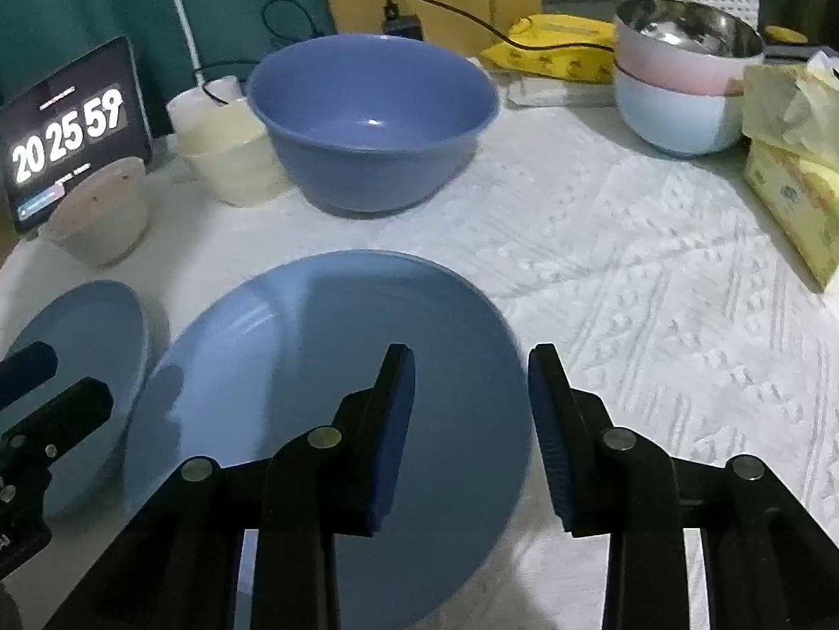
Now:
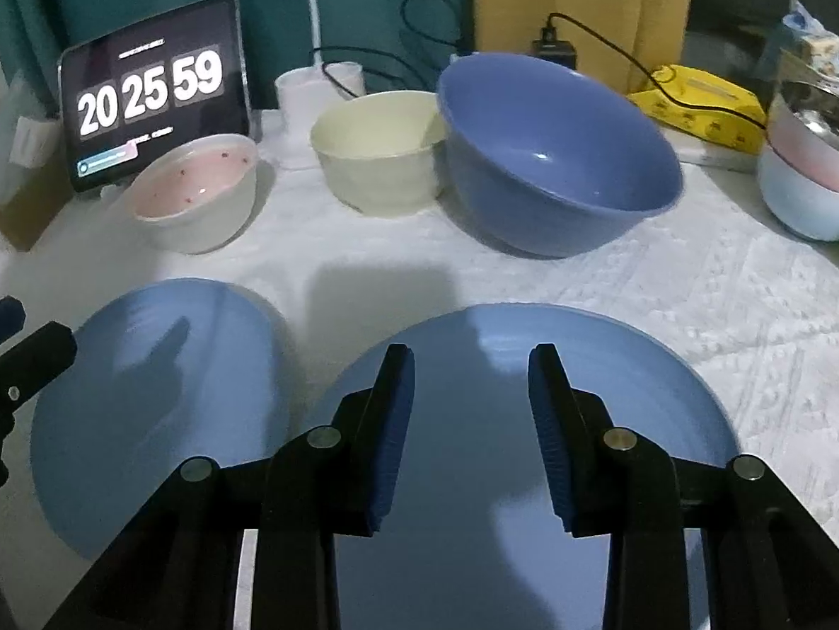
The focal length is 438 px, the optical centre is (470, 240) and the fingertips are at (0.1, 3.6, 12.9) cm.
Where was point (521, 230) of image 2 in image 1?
[349, 192]
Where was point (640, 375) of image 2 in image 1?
[435, 308]
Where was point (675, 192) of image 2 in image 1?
[485, 117]
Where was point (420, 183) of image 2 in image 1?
[269, 168]
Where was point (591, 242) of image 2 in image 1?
[416, 190]
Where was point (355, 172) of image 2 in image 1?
[209, 167]
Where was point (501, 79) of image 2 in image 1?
[323, 60]
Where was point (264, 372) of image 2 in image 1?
[140, 354]
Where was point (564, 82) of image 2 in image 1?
[380, 48]
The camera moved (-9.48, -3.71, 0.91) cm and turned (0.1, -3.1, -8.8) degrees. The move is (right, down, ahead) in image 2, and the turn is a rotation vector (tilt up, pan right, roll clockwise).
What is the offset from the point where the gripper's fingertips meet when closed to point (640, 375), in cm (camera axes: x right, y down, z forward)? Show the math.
Same point in image 1: (435, 308)
Lens distortion: too large to triangulate
Depth ~ 20.2 cm
Right of the camera ~ 8.6 cm
Down from the camera ~ 6.9 cm
From the fingertips = (right, down, depth) - fingertips = (8.6, 6.9, 20.2) - (0.1, 3.6, 12.9) = (8.5, 3.3, 7.3) cm
Would closing now pinch that exact spot? no
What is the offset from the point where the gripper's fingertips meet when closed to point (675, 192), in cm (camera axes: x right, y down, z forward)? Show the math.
Same point in image 1: (485, 117)
Lens distortion: too large to triangulate
Depth ~ 24.6 cm
Right of the camera ~ 12.6 cm
Down from the camera ~ -2.9 cm
From the fingertips = (right, down, depth) - fingertips = (12.6, -2.9, 24.6) - (0.1, 3.6, 12.9) = (12.5, -6.5, 11.7) cm
Would closing now pinch that exact spot? no
